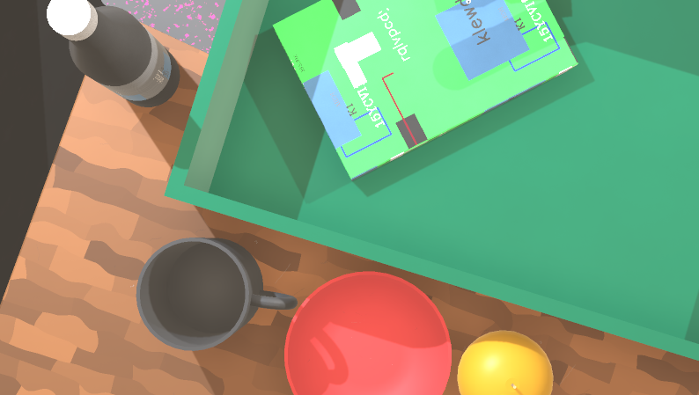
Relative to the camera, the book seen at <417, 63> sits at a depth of eight hundred eleven millimetres.
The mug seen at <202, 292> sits eight hundred twenty-six millimetres from the camera.
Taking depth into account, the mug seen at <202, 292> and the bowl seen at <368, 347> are one hundred sixty-two millimetres apart.
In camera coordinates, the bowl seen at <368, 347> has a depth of eight hundred twenty-two millimetres.
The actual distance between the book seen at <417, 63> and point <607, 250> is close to two hundred forty-seven millimetres.
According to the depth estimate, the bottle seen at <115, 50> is six hundred seventy-two millimetres from the camera.
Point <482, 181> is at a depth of eight hundred twenty-nine millimetres.
